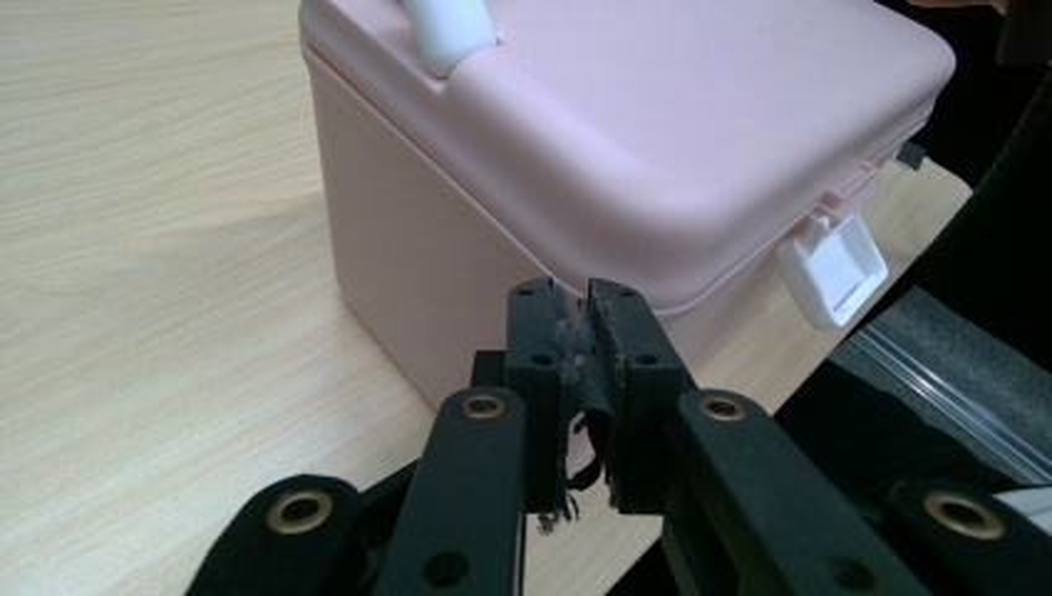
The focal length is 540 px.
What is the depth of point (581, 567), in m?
0.205
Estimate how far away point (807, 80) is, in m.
0.142
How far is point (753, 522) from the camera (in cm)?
5.2
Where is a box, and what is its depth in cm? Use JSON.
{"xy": [641, 140], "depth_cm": 11.8}
